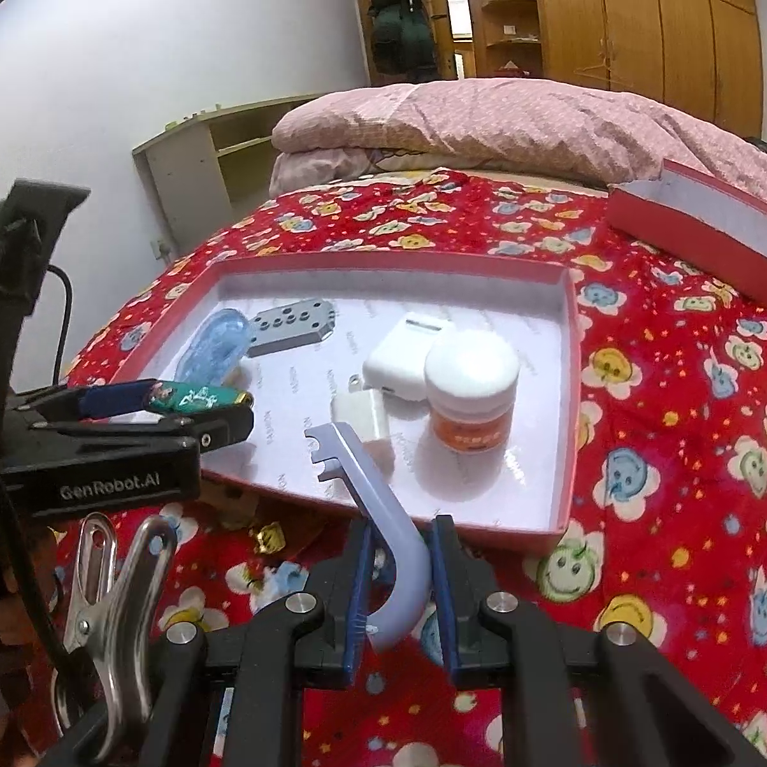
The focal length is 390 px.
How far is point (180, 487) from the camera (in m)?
0.11
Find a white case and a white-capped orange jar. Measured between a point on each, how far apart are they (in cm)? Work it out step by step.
White case: at (395, 369), depth ≈ 19.5 cm
White-capped orange jar: at (473, 369), depth ≈ 15.8 cm
Gap in the image plane ≈ 3.3 cm
Depth gap = 19.5 − 15.8 = 3.7 cm
Total distance = √(gap in the image plane² + depth gap²) = √(3.3² + 3.7²) = 5.0 cm
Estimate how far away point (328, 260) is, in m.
0.26
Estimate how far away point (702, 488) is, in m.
0.15
